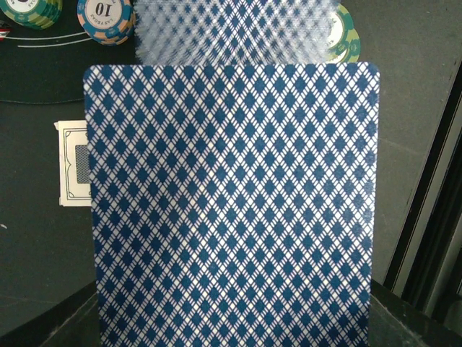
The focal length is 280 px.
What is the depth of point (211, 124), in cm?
6.1
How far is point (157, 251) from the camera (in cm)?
6.4
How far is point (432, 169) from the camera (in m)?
0.214
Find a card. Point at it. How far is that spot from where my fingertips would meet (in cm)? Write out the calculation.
Where the fingertips would meet: at (233, 273), depth ≈ 9.6 cm
Card: at (231, 210), depth ≈ 6.3 cm
Forward = object depth - fingertip depth = 6.3 - 9.6 = -3.3 cm
Right of the fingertips ≈ -0.1 cm
Down from the fingertips ≈ -2.6 cm
Distance = sqrt(forward^2 + right^2 + down^2) = sqrt((-3.3)^2 + (-0.1)^2 + (-2.6)^2) = 4.2 cm
